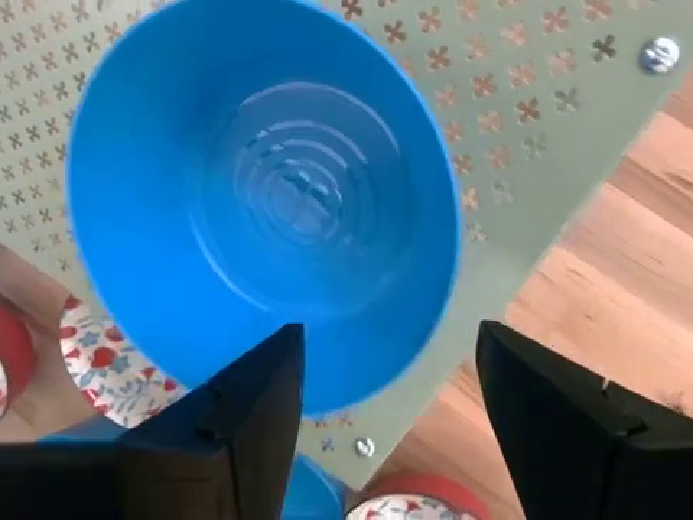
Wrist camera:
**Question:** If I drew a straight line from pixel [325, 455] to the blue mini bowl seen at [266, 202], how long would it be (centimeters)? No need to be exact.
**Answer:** roughly 11cm

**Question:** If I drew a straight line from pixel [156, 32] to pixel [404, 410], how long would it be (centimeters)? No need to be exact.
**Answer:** roughly 15cm

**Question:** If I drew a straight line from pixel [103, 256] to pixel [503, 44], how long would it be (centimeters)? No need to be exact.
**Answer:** roughly 14cm

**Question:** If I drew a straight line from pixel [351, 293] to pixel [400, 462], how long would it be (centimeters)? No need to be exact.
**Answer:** roughly 24cm

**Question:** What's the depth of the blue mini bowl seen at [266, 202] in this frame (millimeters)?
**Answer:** About 175mm from the camera.

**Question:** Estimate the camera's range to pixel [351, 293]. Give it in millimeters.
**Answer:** 173mm or so.

